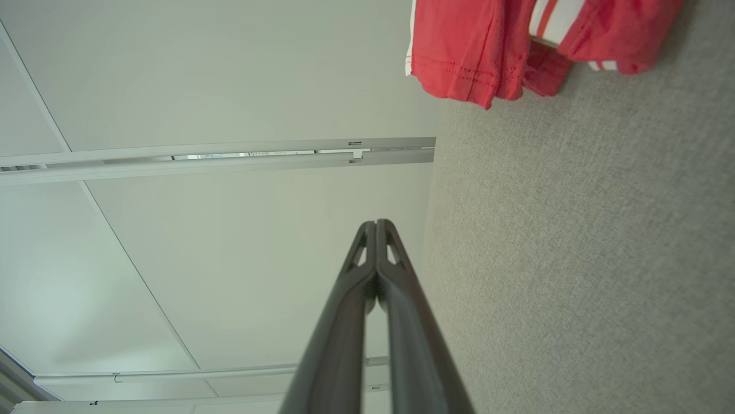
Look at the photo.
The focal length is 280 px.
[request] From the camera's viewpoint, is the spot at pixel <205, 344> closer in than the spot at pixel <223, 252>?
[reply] no
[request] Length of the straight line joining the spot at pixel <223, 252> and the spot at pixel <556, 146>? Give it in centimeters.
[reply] Roughly 98.1 cm.
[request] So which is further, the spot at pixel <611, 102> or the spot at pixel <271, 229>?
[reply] The spot at pixel <271, 229> is further away.
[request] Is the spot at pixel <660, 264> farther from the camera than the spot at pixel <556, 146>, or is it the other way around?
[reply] The spot at pixel <556, 146>, I'd say.
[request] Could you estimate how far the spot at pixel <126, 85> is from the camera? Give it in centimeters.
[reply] Around 64.8 cm.
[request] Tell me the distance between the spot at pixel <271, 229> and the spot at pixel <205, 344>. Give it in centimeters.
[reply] About 70.9 cm.
